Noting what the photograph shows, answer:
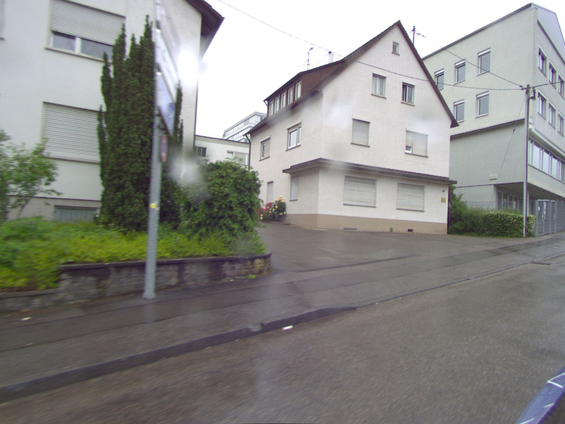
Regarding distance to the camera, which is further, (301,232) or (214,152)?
(214,152)

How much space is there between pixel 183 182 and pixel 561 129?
1415 inches

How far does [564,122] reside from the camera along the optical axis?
32.6 m

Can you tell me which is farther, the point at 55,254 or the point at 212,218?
the point at 212,218

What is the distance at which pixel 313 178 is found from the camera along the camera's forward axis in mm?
18439

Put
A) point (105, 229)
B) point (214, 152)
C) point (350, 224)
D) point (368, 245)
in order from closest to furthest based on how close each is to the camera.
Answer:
point (105, 229) < point (368, 245) < point (350, 224) < point (214, 152)

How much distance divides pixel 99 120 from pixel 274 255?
17.1 ft

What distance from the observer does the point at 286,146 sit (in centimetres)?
2155

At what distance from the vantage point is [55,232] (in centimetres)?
626

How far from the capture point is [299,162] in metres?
19.9

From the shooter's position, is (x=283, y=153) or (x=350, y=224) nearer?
(x=350, y=224)

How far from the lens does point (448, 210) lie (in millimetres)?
21898

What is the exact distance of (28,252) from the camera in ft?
16.2

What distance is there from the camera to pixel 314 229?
16792mm

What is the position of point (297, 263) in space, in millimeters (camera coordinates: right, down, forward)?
(356, 1189, 8496)

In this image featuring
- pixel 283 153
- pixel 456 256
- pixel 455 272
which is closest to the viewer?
pixel 455 272

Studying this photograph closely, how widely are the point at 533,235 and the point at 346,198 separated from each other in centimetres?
1116

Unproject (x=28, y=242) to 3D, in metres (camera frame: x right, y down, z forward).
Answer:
(-3.86, 0.45, 5.28)

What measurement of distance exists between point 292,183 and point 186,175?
13.5 metres

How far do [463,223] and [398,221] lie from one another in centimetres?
557

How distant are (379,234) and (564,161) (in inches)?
1042

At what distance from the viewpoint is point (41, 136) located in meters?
9.09

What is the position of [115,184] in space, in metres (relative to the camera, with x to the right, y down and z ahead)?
(-3.63, -0.56, 7.55)
